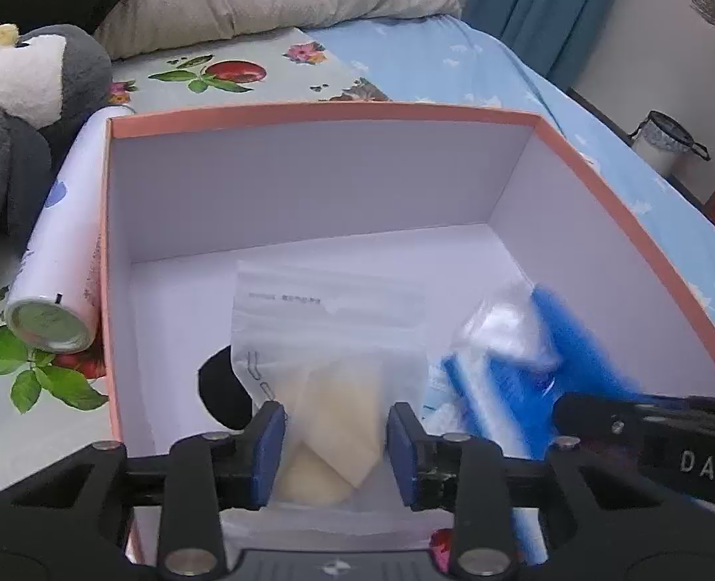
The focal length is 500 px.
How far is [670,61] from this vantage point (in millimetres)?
1631

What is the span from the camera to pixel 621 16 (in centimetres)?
171.0

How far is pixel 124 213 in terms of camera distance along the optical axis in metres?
0.28

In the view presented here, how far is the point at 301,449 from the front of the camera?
15.3 cm

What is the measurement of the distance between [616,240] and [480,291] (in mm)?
114

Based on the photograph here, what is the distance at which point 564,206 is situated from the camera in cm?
34.1

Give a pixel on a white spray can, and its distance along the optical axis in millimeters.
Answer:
(64, 254), 253 millimeters

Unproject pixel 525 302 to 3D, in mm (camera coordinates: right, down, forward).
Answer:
(76, 5, 217)

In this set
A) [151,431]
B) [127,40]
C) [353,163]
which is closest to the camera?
[151,431]

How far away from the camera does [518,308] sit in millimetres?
215

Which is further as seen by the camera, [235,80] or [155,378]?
[235,80]

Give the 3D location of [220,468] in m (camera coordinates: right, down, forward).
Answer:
(-0.029, 0.037, 0.097)

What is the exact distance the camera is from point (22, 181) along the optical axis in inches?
11.09

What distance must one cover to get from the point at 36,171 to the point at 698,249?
2.324 ft

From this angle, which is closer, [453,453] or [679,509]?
[679,509]

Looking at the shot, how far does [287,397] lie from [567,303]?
26.7 cm

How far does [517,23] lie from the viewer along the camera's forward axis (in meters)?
1.96

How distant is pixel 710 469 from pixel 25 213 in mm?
389

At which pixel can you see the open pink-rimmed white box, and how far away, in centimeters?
[314,114], 28.5 centimeters
